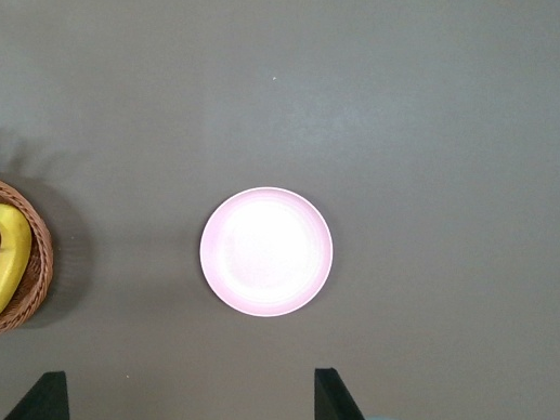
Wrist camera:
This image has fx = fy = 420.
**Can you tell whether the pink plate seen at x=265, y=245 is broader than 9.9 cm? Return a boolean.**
true

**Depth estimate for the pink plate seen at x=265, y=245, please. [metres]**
0.634 m

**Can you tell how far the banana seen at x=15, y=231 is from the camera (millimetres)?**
602 mm

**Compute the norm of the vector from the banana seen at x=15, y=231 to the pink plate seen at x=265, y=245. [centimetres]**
36.6 cm

